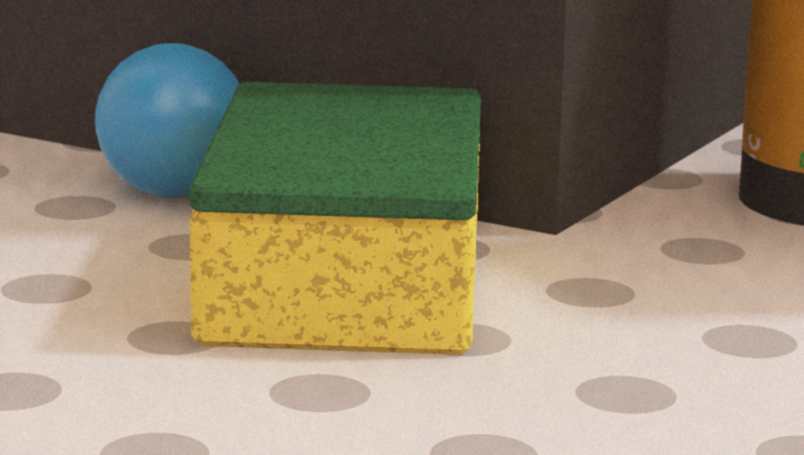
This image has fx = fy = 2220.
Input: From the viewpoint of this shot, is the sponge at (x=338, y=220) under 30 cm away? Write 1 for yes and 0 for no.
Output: 0
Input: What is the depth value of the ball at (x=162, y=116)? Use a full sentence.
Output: The ball at (x=162, y=116) lies at roughly 59.9 cm from the camera.
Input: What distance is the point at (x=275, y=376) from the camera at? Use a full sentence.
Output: Along the camera's viewing axis, the point at (x=275, y=376) is 49.5 cm out.
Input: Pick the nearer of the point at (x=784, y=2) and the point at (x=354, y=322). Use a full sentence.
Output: Between the point at (x=784, y=2) and the point at (x=354, y=322), the one that comes first in depth is the point at (x=354, y=322).
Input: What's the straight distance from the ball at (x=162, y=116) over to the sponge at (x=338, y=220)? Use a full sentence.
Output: Measured in 3D, the distance from the ball at (x=162, y=116) to the sponge at (x=338, y=220) is 11.4 cm.
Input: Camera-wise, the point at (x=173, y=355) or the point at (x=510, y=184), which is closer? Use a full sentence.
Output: Comparing how far the point at (x=173, y=355) and the point at (x=510, y=184) are from the camera, the nearer is the point at (x=173, y=355).
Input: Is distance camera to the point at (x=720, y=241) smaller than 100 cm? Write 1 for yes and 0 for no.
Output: 1
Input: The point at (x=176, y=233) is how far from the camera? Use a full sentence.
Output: The point at (x=176, y=233) has a depth from the camera of 59.3 cm.
